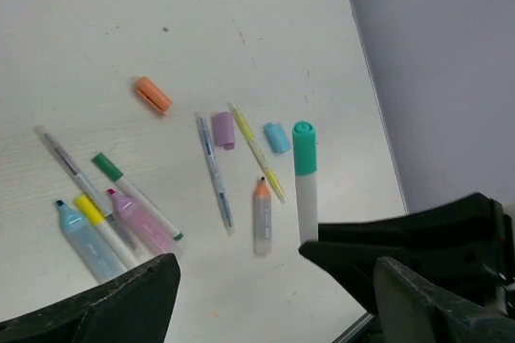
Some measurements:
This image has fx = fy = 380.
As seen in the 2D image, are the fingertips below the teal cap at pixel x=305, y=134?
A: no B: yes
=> B
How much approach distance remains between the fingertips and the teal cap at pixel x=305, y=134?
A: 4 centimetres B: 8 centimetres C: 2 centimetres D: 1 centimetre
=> B
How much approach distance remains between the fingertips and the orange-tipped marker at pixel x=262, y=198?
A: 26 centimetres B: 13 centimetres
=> A
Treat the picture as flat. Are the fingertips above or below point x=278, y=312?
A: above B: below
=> A
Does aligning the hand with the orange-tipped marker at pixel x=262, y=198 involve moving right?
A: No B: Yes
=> A
